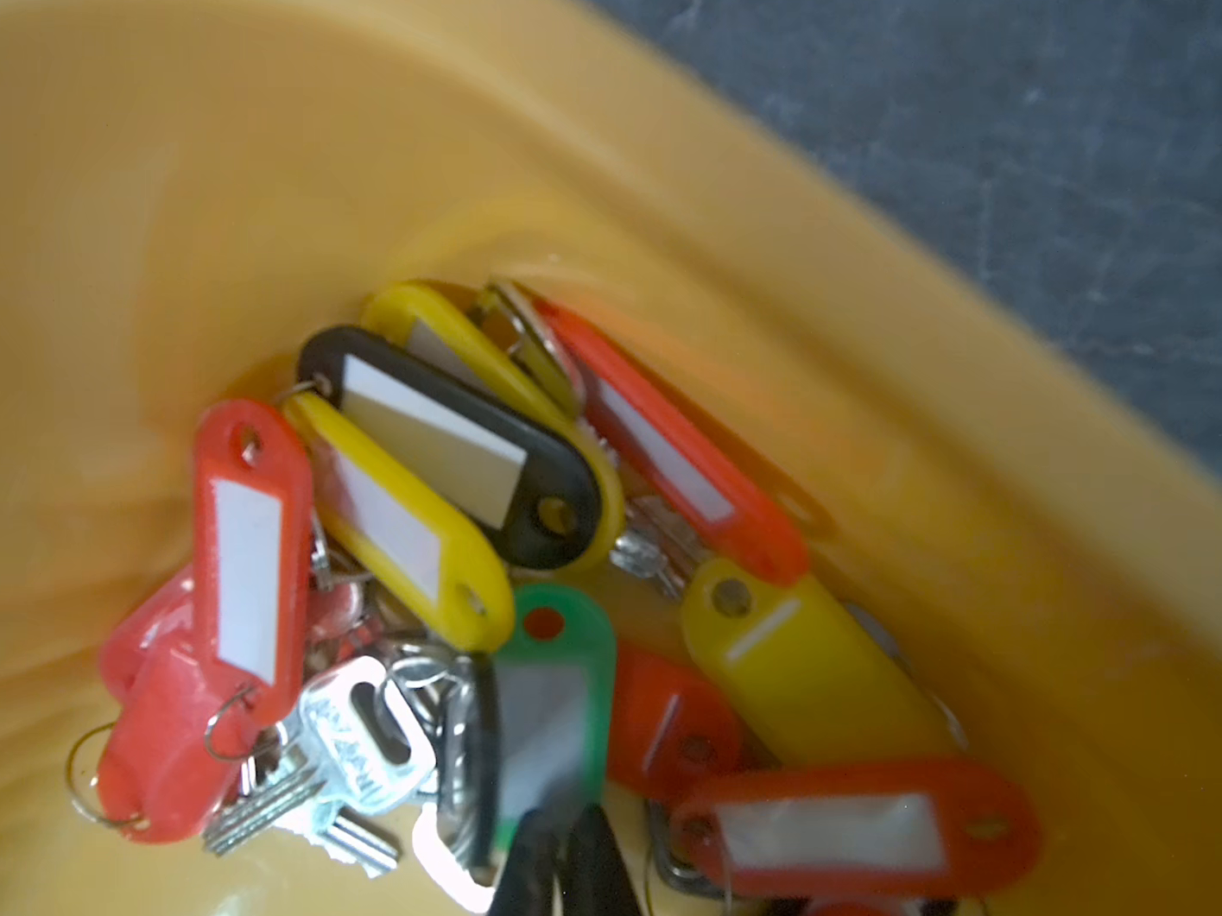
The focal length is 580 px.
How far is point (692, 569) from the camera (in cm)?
8.9
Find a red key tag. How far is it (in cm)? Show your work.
Location: (254, 492)
Edge pixels: (252, 716), (254, 401)
Span in the image = sqrt((254 - 252)^2 + (716 - 401)^2) = 315 px
Actual span ≈ 4.9 cm
Distance = focal length * actual span / span in the image = 580 * 4.9 / 315 = 9.0 cm
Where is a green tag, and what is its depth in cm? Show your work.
Location: (554, 665)
Edge pixels: (500, 716), (611, 716)
Span in the image = 611 - 500 = 111 px
Actual span ≈ 1.6 cm
Distance = focal length * actual span / span in the image = 580 * 1.6 / 111 = 8.4 cm
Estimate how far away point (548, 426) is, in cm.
8.1
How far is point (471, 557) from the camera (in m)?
0.08
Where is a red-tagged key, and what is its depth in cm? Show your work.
Location: (887, 827)
Edge pixels: (855, 765), (858, 896)
Span in the image = sqrt((858 - 855)^2 + (896 - 765)^2) = 131 px
Actual span ≈ 1.8 cm
Distance = focal length * actual span / span in the image = 580 * 1.8 / 131 = 8.0 cm
